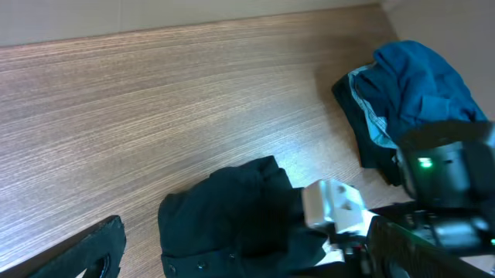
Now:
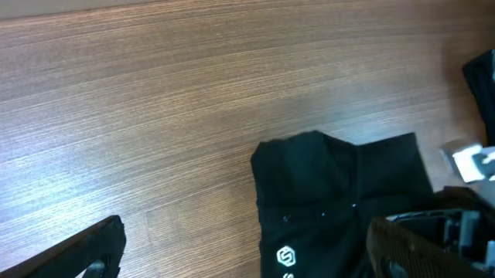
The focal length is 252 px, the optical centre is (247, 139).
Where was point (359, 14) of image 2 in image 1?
[244, 49]
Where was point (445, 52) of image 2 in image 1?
[318, 76]
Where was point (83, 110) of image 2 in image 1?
out of view
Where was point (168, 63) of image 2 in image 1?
[48, 111]
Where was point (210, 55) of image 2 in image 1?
[100, 98]
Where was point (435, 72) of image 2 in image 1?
[313, 94]
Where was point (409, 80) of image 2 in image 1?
[293, 102]
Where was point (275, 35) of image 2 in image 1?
[168, 73]
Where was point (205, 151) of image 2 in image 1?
[104, 199]
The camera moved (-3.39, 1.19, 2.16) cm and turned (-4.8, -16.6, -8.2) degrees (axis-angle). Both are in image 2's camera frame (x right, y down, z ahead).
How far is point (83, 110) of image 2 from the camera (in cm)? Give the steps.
Same point in image 1: out of view, so can't triangulate
Depth: about 32.0 cm
